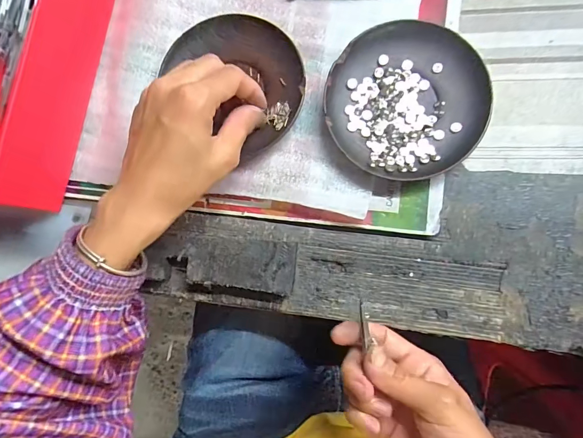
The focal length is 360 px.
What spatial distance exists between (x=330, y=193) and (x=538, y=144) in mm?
158

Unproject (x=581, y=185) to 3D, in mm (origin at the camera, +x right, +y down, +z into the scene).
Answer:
(211, -24, 264)

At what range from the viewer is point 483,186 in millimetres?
275

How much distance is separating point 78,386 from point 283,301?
0.154 metres

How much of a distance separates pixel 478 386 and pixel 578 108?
1.898ft

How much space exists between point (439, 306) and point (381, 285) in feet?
0.146

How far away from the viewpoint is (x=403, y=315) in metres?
0.279

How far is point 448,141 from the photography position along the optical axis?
0.884 ft

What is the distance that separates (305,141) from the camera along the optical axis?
29.3 cm

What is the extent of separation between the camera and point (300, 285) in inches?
11.37

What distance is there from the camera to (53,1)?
0.860 ft

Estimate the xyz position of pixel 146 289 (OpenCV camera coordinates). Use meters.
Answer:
(-0.120, 0.058, 0.300)

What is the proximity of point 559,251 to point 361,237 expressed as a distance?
0.140m

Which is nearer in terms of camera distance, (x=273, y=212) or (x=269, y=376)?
(x=273, y=212)

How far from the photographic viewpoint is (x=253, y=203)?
0.299 m

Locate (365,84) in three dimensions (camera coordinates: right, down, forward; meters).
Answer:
(0.057, -0.103, 0.279)

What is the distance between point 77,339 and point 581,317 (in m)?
0.339

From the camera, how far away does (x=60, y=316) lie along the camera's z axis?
226mm

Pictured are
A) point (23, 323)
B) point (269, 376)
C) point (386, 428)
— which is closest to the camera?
point (23, 323)

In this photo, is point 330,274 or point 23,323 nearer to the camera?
point 23,323

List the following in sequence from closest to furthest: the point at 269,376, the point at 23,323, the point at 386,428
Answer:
1. the point at 23,323
2. the point at 386,428
3. the point at 269,376

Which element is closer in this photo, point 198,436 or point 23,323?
point 23,323

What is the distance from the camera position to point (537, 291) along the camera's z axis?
0.262 meters
